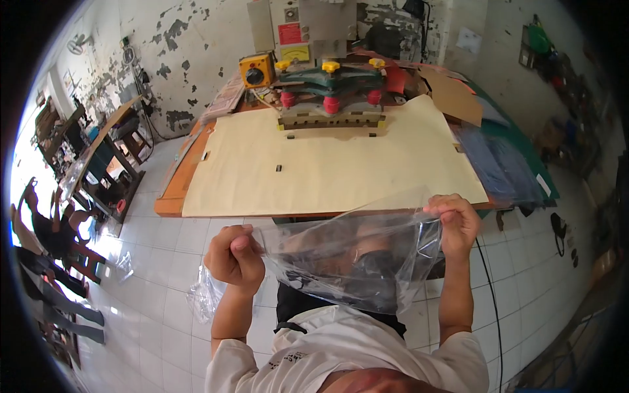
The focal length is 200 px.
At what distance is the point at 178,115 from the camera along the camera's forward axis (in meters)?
2.218

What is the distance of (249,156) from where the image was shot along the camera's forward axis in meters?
0.594

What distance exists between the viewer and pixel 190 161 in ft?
2.038

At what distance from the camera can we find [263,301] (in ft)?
3.885

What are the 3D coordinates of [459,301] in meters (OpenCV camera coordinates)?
(0.276, 0.200, 0.306)

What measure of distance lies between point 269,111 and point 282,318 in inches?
30.12

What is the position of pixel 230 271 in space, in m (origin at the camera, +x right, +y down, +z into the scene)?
(-0.105, 0.077, 0.202)

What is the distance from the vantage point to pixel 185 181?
1.864 ft

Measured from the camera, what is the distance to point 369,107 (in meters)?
0.493

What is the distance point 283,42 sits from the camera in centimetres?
55.3

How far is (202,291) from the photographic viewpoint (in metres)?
1.132

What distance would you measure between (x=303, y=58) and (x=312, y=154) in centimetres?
40.0

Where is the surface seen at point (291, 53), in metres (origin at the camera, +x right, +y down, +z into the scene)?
(-0.117, -0.544, 0.593)

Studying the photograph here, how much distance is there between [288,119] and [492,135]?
0.851m

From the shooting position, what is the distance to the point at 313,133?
0.642 meters

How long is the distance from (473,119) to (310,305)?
2.996 ft
